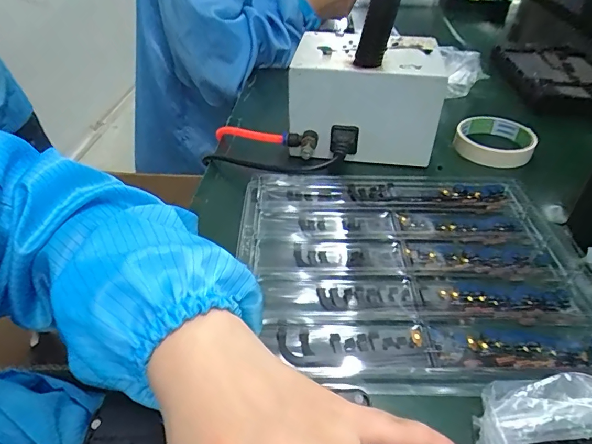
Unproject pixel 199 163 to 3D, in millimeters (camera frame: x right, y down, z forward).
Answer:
(-203, -124, 876)

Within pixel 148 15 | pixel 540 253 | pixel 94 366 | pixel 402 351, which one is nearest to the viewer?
pixel 94 366

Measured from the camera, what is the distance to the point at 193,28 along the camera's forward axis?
0.638 meters

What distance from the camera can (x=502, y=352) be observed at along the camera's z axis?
0.283 metres

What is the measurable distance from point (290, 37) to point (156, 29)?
0.774 ft

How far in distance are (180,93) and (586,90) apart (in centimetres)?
66.9

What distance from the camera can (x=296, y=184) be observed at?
1.382 feet

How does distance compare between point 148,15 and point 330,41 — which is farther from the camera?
point 148,15

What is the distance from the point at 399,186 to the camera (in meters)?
0.413

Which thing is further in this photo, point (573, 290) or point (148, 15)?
point (148, 15)

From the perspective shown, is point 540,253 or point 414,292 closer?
point 414,292

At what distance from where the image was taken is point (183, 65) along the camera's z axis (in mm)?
703

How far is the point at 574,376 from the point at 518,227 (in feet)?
0.589

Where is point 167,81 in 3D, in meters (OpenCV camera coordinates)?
(-0.240, -0.263, 0.777)

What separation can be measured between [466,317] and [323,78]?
0.259 meters

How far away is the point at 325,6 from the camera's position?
867 mm

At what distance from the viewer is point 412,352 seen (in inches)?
10.98

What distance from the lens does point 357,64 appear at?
428mm

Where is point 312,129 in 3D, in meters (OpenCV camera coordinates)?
(0.018, -0.100, 0.452)

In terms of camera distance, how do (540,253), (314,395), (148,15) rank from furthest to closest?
(148,15) → (540,253) → (314,395)

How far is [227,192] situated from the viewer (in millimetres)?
480

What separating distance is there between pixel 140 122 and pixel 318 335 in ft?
2.663

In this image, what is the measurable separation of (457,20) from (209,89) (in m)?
0.617
